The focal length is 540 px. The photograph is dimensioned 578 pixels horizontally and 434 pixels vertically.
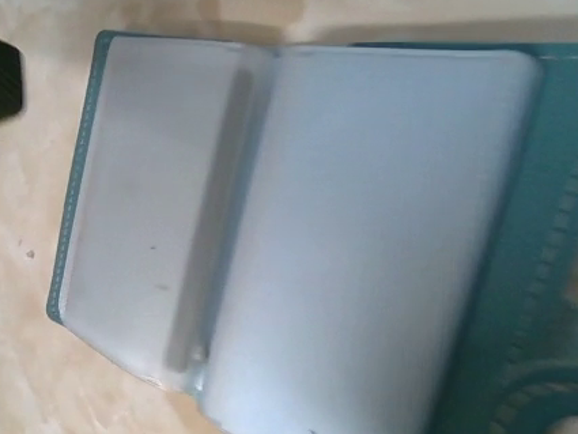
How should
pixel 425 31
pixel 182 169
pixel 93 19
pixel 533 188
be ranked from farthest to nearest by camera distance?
pixel 93 19
pixel 182 169
pixel 425 31
pixel 533 188

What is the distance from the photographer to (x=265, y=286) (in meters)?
0.136

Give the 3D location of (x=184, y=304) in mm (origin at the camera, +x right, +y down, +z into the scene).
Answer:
(-30, 25, 148)

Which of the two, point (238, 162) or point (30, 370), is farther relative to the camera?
point (30, 370)

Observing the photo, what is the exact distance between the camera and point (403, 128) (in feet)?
0.386

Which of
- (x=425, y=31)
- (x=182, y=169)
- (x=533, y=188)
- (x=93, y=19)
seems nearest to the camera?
(x=533, y=188)

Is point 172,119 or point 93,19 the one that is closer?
point 172,119

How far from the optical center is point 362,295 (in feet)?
0.393

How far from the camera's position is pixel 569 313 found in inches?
4.23

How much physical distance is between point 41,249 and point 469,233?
16.7 cm

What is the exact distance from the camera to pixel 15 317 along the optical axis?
21.4 cm

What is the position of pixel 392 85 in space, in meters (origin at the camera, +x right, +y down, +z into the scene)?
(0.022, -0.028, 0.120)

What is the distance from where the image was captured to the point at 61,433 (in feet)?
0.631

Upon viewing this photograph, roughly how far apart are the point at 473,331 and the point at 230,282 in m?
0.062

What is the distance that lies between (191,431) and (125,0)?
147mm

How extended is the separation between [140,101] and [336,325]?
9.2 cm

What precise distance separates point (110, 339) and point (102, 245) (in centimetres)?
3.0

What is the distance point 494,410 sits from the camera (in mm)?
105

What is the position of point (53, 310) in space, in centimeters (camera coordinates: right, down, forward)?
(-8.4, 3.3, 18.2)

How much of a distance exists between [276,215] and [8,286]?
0.480 ft

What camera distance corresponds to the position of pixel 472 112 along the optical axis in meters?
0.109

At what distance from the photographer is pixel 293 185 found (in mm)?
134

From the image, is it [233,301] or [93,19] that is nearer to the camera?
[233,301]
